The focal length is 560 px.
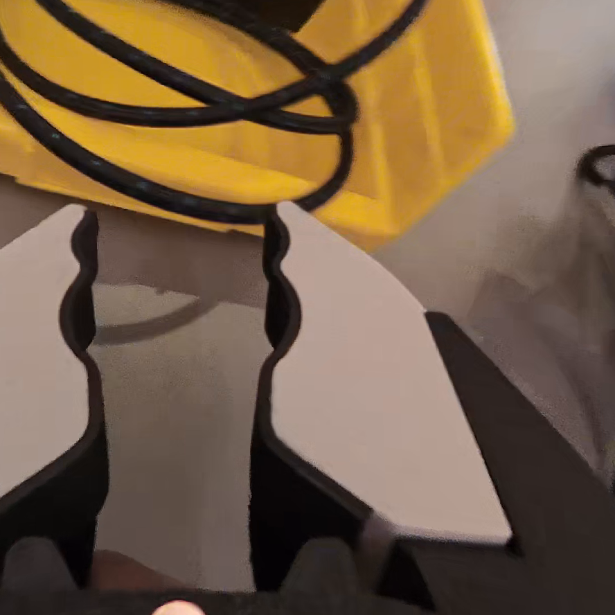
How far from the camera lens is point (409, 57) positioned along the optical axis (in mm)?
232

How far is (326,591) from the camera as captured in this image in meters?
0.060

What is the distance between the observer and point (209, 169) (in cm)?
18.8

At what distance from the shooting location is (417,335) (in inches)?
3.71

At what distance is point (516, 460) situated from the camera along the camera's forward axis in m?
0.078

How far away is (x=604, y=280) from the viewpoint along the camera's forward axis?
1.270ft

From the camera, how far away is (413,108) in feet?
0.739

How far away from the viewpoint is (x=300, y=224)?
4.61 inches

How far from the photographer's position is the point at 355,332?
0.093 meters
